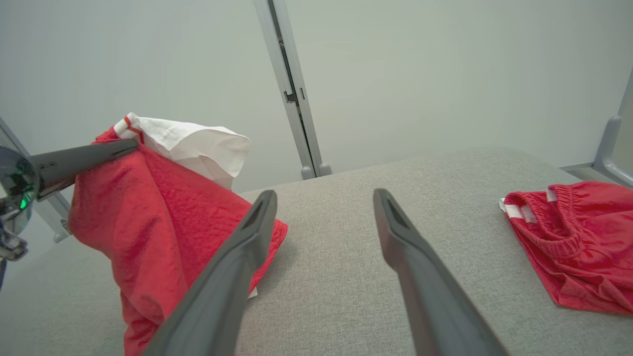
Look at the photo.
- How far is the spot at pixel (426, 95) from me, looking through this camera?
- 748 mm.
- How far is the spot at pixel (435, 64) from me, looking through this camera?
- 703 mm.
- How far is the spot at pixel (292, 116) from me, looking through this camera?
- 798 mm.
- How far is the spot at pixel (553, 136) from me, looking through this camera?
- 785 mm.
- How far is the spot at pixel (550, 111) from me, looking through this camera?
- 745 mm.
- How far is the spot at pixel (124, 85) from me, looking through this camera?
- 742 mm.
